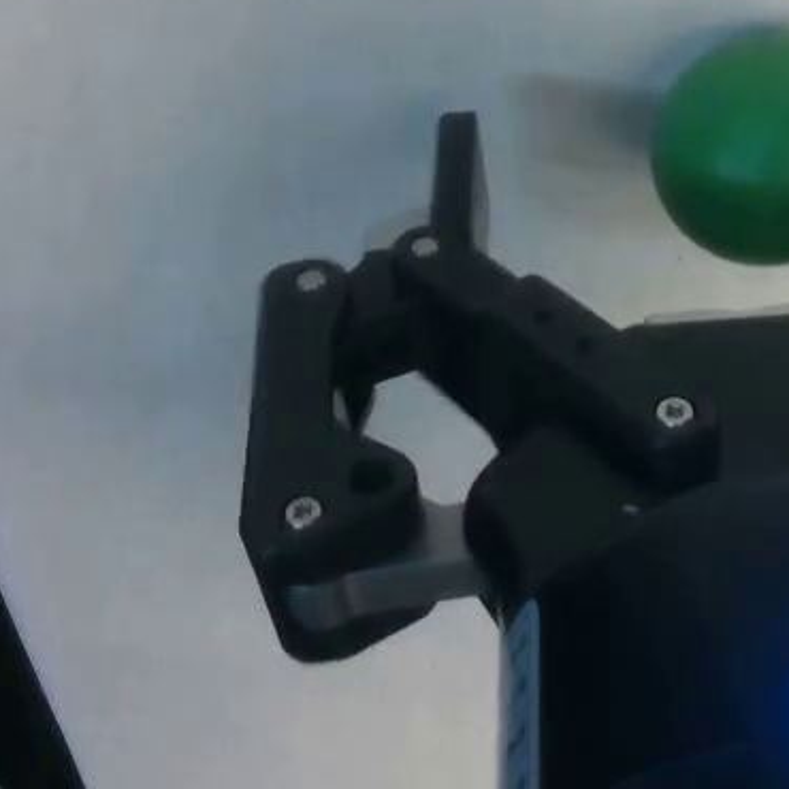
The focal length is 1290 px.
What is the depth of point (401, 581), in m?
0.145
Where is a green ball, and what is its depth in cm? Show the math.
Pixel: (770, 154)
Edges: (773, 35), (773, 261)
Size in pixels = 261 - 35 = 226 px
True size: about 4.1 cm
Depth = focal length * true size / size in pixels = 1290 * 4.1 / 226 = 23.4 cm
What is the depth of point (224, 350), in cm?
33.0
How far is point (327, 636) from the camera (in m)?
0.149
